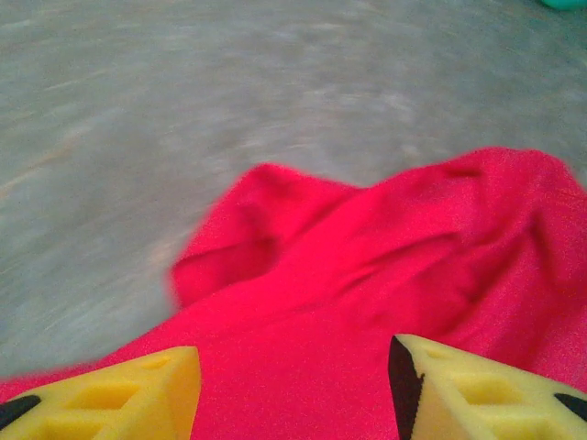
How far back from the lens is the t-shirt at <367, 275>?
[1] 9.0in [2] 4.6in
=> 1
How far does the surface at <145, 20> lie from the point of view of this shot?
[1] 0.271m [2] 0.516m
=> 1
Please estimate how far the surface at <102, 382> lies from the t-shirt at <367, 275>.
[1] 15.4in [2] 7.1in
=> 2
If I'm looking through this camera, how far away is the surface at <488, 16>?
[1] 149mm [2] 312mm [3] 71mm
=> 2
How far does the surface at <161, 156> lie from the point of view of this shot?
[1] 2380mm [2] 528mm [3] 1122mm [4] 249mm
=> 4
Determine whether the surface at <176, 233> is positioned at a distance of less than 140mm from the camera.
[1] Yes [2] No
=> 2
